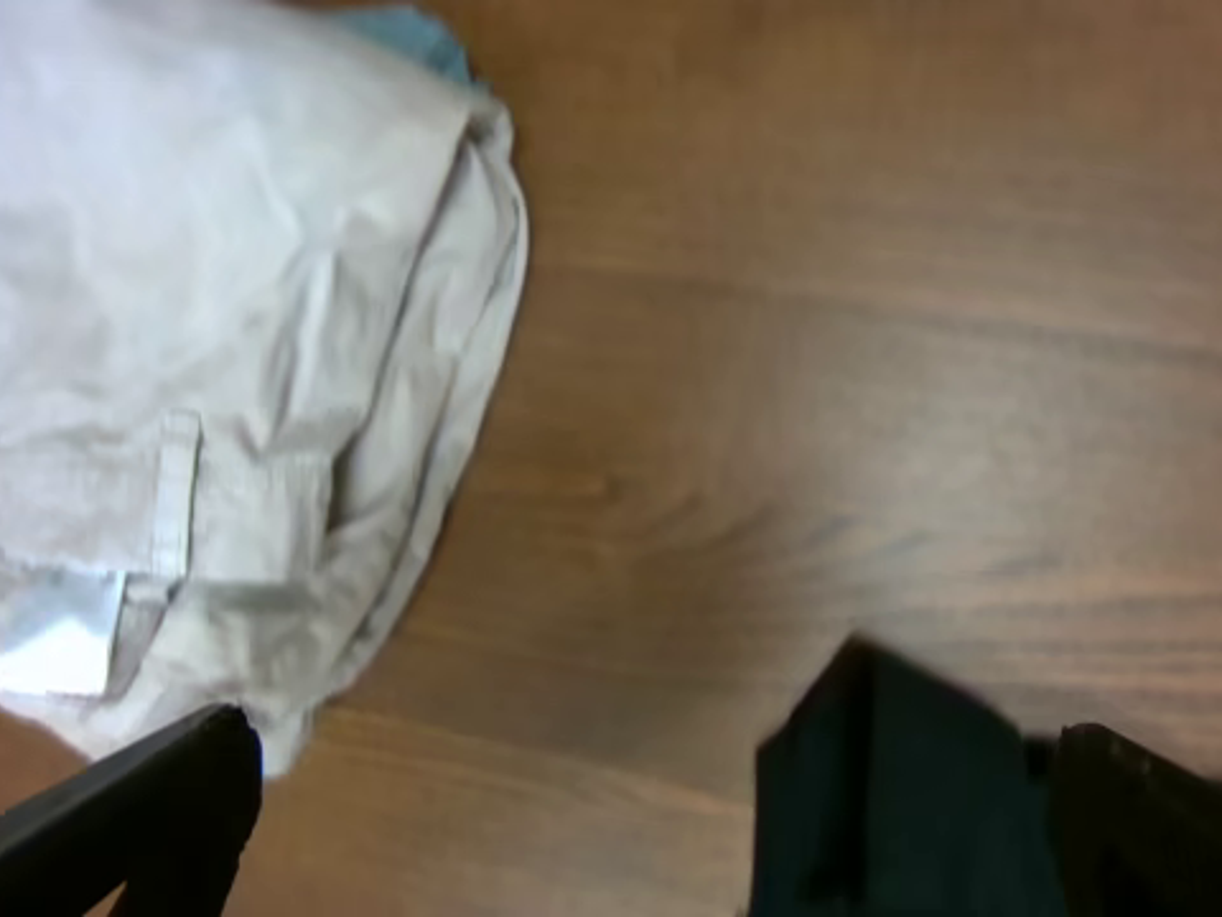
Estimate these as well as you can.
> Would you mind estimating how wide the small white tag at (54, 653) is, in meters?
0.034 m.
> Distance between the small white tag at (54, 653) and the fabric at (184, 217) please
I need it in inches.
6.0 in.
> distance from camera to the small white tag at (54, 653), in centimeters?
27.3 cm.
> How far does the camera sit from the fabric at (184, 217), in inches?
11.2 in.
